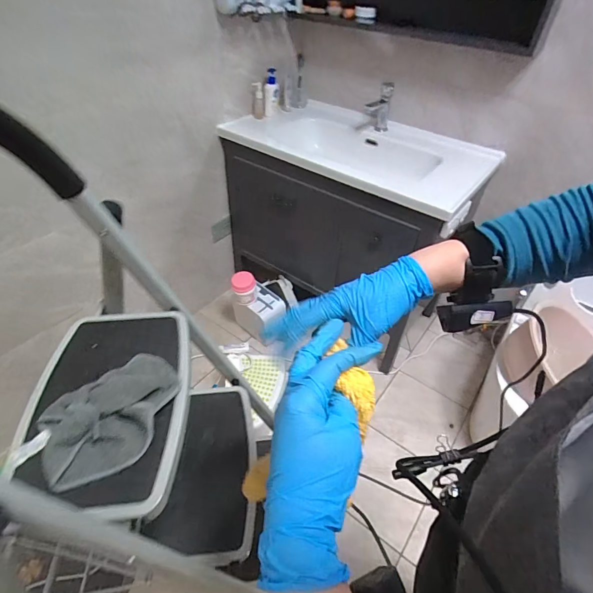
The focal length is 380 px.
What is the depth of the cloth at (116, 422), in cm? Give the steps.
Opposite edges: (41, 460), (180, 385)
Physical size ~ 19.2 cm
Apparent size = sqrt((180 - 41)**2 + (460 - 385)**2) = 158 px
Distance = focal length * physical size / apparent size = 380 * 19.2 / 158 = 46.2 cm
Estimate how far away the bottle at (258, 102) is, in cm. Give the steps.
Opposite edges: (257, 81), (258, 119)
Physical size ~ 13.5 cm
Apparent size = sqrt((258 - 257)**2 + (119 - 81)**2) = 38 px
Distance = focal length * physical size / apparent size = 380 * 13.5 / 38 = 135.0 cm
